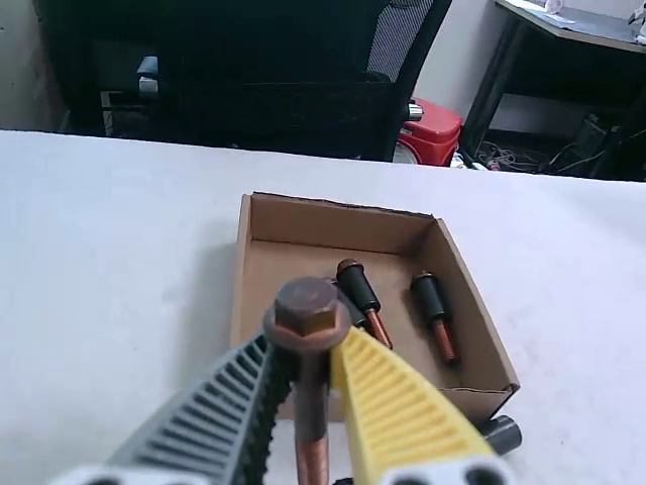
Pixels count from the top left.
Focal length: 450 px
The spot at pixel (344,35) appears at a camera distance of 68.6 cm.
The actual distance between the spot at pixel (322,135) and the spot at pixel (612,291) is close to 51.4 cm.
Seen from the camera, the spot at pixel (486,177) lies at a depth of 55.0 cm.
